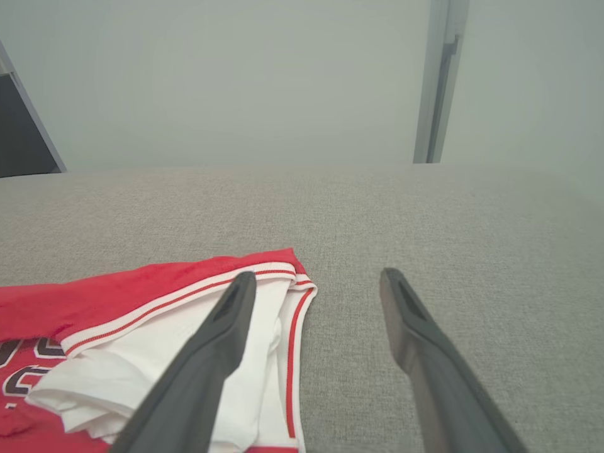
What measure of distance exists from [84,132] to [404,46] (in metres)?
0.817

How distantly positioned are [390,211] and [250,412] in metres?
0.240

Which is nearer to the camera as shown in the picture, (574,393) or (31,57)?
(574,393)

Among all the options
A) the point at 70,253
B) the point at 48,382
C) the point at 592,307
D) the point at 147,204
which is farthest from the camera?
the point at 147,204

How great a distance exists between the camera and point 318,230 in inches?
11.93

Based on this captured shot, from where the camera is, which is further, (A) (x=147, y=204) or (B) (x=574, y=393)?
(A) (x=147, y=204)

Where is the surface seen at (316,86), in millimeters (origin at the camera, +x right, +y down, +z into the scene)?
(32, -304, 704)

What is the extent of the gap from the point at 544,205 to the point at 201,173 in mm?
443

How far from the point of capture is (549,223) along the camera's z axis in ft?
0.992

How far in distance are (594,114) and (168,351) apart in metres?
0.895

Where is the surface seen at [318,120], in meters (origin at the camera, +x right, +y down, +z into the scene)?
(0.039, -0.244, 0.742)

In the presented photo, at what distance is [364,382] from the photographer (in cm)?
17.9

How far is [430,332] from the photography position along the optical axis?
3.01 inches

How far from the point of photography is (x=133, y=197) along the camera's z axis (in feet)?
1.321

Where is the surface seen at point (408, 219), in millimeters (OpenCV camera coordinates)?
(107, -6, 313)

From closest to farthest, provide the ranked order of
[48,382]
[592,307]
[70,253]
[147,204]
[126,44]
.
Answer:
1. [48,382]
2. [592,307]
3. [70,253]
4. [147,204]
5. [126,44]

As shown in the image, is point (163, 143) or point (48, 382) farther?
point (163, 143)

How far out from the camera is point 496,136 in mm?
698

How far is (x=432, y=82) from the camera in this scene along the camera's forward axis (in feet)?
2.180

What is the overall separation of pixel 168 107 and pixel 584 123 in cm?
94.2

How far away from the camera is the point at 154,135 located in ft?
2.717

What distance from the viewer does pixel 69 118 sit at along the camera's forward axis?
2.755 ft

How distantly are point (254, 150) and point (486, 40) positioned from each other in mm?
544
